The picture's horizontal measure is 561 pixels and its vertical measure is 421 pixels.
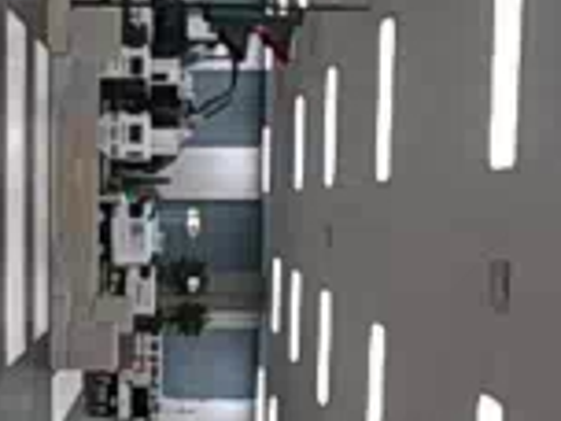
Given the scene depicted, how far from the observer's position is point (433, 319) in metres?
5.373

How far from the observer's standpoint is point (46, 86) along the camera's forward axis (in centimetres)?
605.9

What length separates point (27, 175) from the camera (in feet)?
17.784

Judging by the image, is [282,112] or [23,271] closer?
[23,271]

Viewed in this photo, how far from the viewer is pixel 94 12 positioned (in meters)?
6.537

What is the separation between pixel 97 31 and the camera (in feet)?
21.660

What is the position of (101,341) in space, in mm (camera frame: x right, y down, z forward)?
(-1521, 1114, 6628)

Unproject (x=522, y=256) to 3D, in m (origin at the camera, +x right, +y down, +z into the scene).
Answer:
(1.104, 0.227, 4.084)

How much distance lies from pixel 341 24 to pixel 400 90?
235.3 cm

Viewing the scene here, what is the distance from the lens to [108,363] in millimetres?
6579

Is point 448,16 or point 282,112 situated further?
point 282,112

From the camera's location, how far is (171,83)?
9925 millimetres

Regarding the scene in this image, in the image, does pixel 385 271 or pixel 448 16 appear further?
pixel 385 271

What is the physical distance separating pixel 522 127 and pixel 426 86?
63.39 inches

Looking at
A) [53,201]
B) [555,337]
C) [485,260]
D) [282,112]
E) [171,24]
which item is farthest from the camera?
[282,112]

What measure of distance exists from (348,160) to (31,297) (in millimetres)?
3662

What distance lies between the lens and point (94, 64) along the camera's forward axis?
7755 millimetres

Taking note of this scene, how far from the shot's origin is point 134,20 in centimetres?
898.1

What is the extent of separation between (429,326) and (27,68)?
3199 mm

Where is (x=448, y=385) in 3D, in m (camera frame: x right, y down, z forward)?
(0.961, 1.048, 4.995)

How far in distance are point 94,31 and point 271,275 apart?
667.6 cm

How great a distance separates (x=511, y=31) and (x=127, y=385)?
7414mm

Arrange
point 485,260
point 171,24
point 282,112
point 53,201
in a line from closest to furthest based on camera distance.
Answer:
point 485,260, point 53,201, point 171,24, point 282,112
